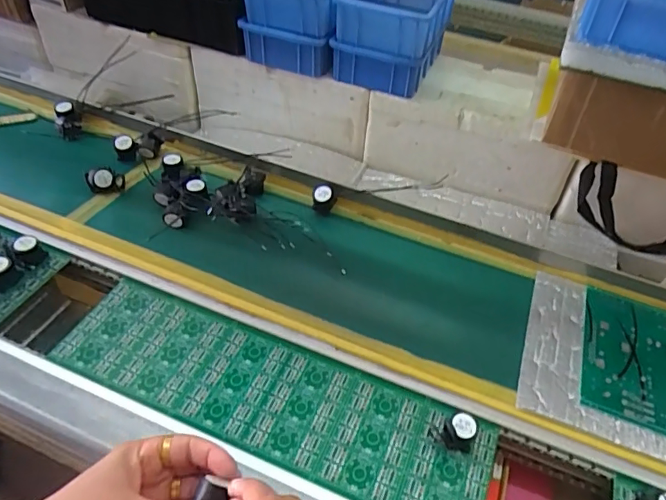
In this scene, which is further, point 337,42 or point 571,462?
point 337,42

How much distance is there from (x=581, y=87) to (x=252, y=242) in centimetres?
40.3

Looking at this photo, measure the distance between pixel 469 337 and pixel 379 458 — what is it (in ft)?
0.48

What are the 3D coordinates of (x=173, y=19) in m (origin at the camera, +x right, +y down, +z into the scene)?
(-0.239, -0.350, 0.752)

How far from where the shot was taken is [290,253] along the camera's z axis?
56.2cm

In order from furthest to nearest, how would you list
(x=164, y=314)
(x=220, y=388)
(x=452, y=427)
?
(x=164, y=314)
(x=220, y=388)
(x=452, y=427)

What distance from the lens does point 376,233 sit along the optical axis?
0.61 meters

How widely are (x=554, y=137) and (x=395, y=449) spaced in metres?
0.41

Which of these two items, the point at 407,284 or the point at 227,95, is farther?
the point at 227,95

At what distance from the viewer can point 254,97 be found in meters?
0.80

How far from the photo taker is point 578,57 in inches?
18.15

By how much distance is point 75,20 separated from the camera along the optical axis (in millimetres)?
851

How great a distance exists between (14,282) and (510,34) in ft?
3.61

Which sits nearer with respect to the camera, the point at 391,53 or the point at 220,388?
the point at 220,388

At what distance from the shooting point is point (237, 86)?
80.0 centimetres

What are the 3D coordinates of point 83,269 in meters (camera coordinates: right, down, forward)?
(-0.274, 0.019, 0.577)

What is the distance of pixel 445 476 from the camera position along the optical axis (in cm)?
42.4

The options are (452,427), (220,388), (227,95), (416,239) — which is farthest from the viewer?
(227,95)

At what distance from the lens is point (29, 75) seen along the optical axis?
3.231 ft

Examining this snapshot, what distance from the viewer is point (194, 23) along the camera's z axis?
2.418 feet

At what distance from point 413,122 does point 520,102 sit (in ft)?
0.50

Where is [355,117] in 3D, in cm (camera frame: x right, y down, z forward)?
(3.5, -19.9, 73.2)

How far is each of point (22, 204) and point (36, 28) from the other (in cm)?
47.1
